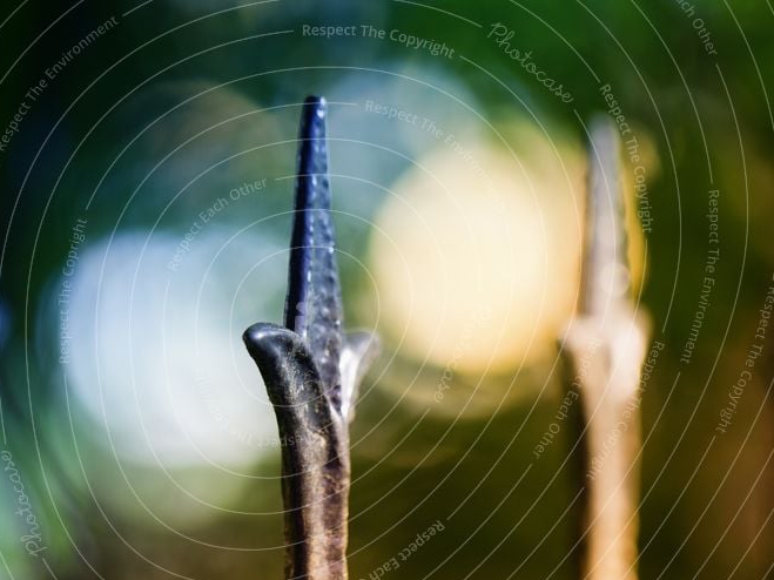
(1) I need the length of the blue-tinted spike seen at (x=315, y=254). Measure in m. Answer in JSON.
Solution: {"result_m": 0.08}
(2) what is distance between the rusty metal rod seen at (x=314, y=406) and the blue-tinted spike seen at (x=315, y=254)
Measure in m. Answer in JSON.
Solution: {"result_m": 0.04}
